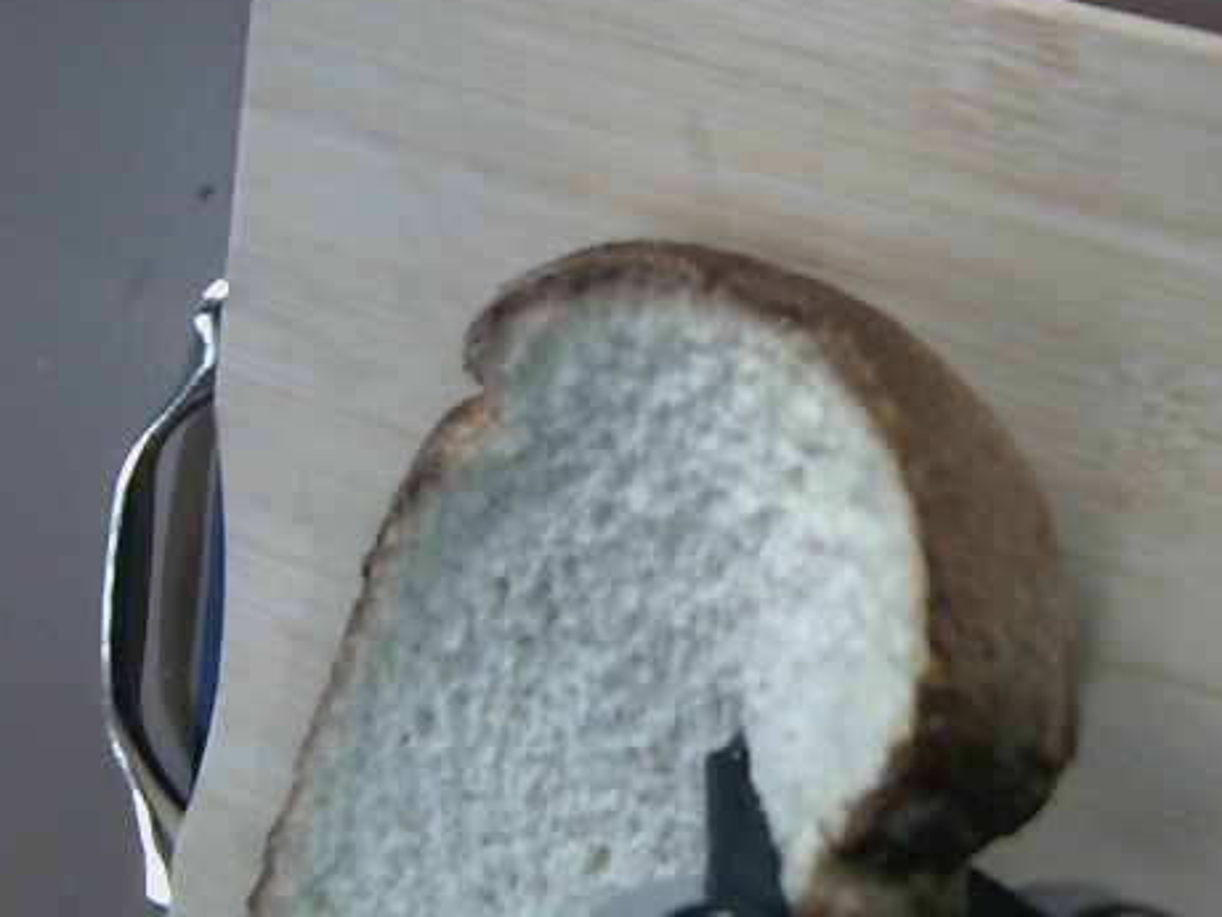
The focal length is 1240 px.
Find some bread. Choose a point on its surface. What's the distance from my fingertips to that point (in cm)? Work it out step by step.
Where the fingertips would meet: pixel (792, 830), depth ≈ 16.0 cm
Bread: pixel (715, 506), depth ≈ 14.4 cm
Ahead = object depth − fingertip depth = 14.4 − 16.0 = -1.6 cm
Right of the fingertips ≈ -1.0 cm
Down from the fingertips ≈ -4.4 cm
Distance = √(ahead² + right² + down²) = √((-1.6)² + (-1.0)² + (-4.4)²) = 4.8 cm
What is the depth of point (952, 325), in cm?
14.8
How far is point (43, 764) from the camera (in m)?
0.230
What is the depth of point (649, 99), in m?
0.151
